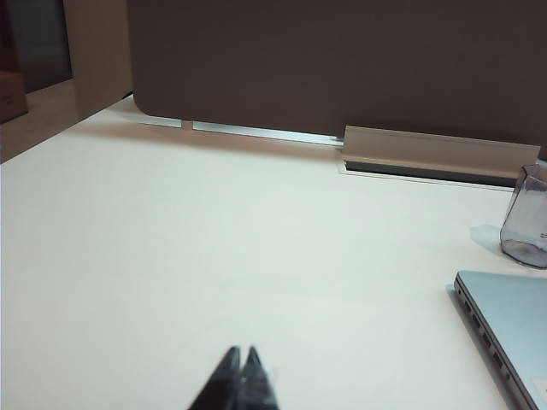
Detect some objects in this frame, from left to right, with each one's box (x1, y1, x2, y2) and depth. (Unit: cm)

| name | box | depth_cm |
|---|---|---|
| brown cardboard box | [0, 71, 27, 123] | 252.4 |
| silver laptop | [455, 271, 547, 410] | 34.1 |
| clear glass pitcher | [500, 165, 547, 268] | 45.4 |

